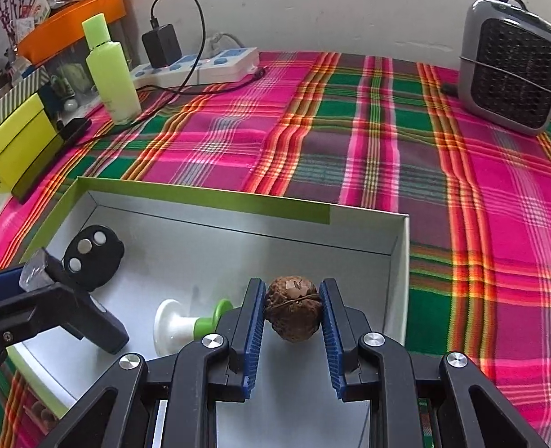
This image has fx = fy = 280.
The image puts the surface at column 237, row 445 at a depth of 3.8 in.
The image puts the surface at column 158, row 196 at a depth of 6.5 in.
The image puts the surface at column 473, row 205 at a depth of 6.0 in.
The image puts the surface at column 244, row 417 at a depth of 4.1 in.
The image puts the surface at column 451, row 90 at a depth of 10.0 in.
The image puts the surface at column 269, row 260 at a depth of 6.0 in.
The camera is separated from the surface at column 90, row 248 by 6.0 in.
